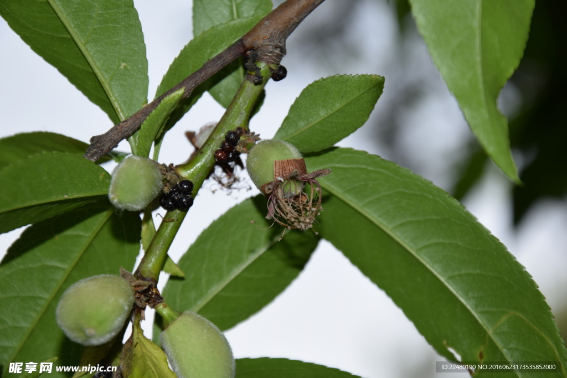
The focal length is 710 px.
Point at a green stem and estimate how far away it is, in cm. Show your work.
Position in the image: (202, 171)
Endpoints: (141, 275), (263, 64)
Apparent size = √((263 - 141)² + (275 - 64)²) = 244 px
Real size ≈ 5.4 cm
Distance from the camera = focal length · real size / apparent size = 710 · 5.4 / 244 = 15.7 cm
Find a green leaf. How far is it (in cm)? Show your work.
Position in the image: (238, 265)
Endpoints: (172, 307), (312, 233)
Apparent size = √((312 - 172)² + (307 - 233)²) = 158 px
Real size ≈ 4.2 cm
Distance from the camera = focal length · real size / apparent size = 710 · 4.2 / 158 = 18.9 cm
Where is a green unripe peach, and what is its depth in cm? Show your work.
Position in the image: (94, 309)
Endpoints: (63, 331), (129, 284)
Apparent size = √((129 - 63)² + (331 - 284)²) = 81 px
Real size ≈ 1.6 cm
Distance from the camera = focal length · real size / apparent size = 710 · 1.6 / 81 = 14.0 cm
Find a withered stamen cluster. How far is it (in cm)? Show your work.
Position in the image: (298, 203)
Endpoints: (293, 159), (293, 228)
Apparent size = 228 - 159 = 69 px
Real size ≈ 1.6 cm
Distance from the camera = focal length · real size / apparent size = 710 · 1.6 / 69 = 16.5 cm
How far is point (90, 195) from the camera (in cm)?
15.3
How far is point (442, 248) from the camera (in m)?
0.17
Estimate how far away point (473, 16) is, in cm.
13.2
